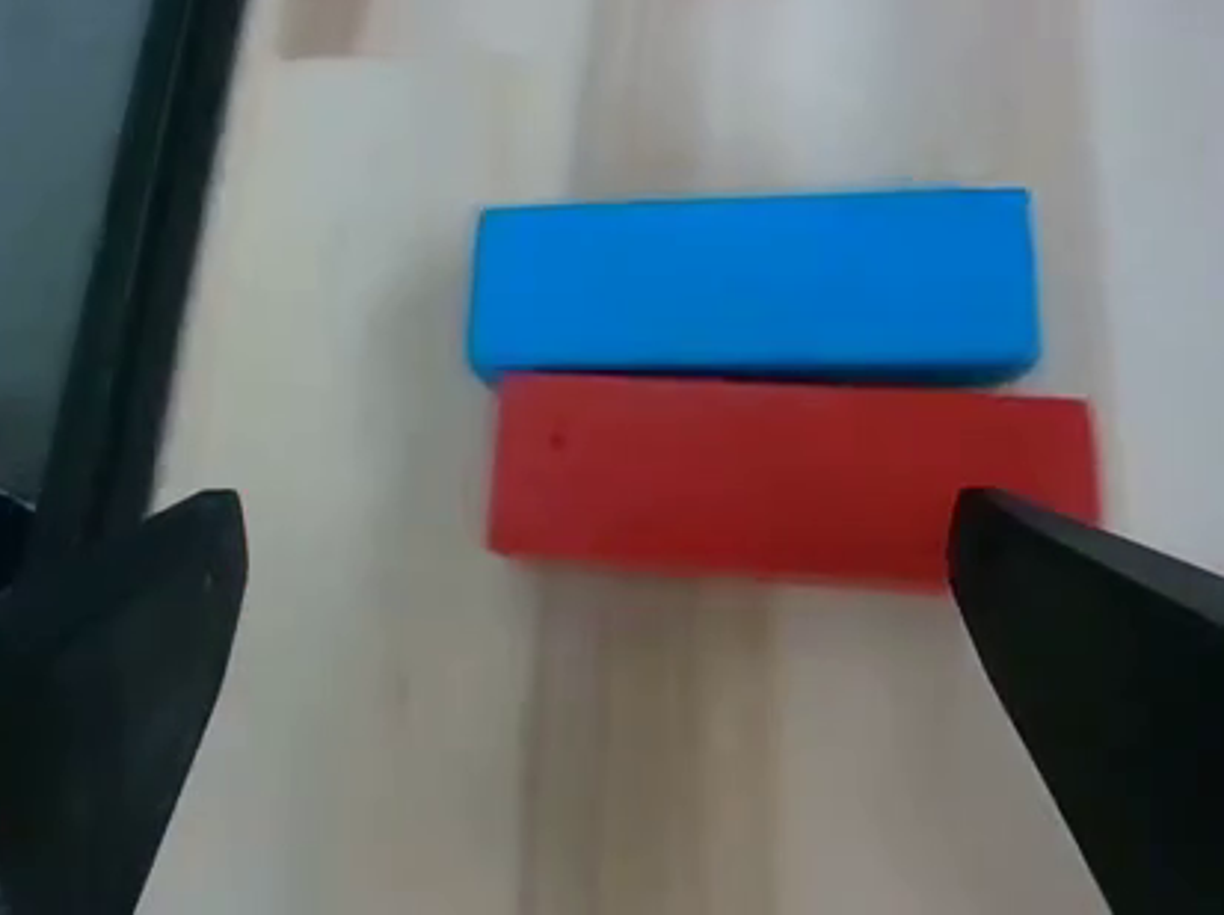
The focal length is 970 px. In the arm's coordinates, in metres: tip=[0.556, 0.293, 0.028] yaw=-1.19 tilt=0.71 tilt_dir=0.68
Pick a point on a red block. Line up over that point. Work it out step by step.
Red block: pixel (786, 478)
Where the gripper would land: (640, 554)
Offset right in the image ≈ 0.019 m
Offset up in the image ≈ 0.009 m
Image right, in the arm's axes = (cos(yaw), sin(yaw)) = (cos(-1.19), sin(-1.19)) = (0.372, -0.928)
Image up, in the arm's axes = (-sin(yaw), cos(yaw)) = (0.928, 0.372)
Move = offset right × image right + offset up × image up = 0.019 × (0.372, -0.928) + 0.009 × (0.928, 0.372) = (0.015, -0.014) m
Goal = tip + move = (0.556, 0.293) + (0.015, -0.014) = (0.571, 0.279) m
Length of the move = √(0.015² + (-0.014)²) = 0.021 m
Lined up before moving (within 0.02 m)? 0.021 ≥ 0.02, so no
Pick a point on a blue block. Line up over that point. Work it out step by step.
Blue block: pixel (760, 288)
Where the gripper would land: (640, 554)
Offset right in the image ≈ 0.017 m
Offset up in the image ≈ 0.034 m
Image right, in the arm's axes = (cos(yaw), sin(yaw)) = (cos(-1.19), sin(-1.19)) = (0.372, -0.928)
Image up, in the arm's axes = (-sin(yaw), cos(yaw)) = (0.928, 0.372)
Move = offset right × image right + offset up × image up = 0.017 × (0.372, -0.928) + 0.034 × (0.928, 0.372) = (0.038, -0.003) m
Goal = tip + move = (0.556, 0.293) + (0.038, -0.003) = (0.594, 0.290) m
Length of the move = √(0.038² + (-0.003)²) = 0.038 m
Lined up before moving (within 0.02 m)? 0.038 ≥ 0.02, so no
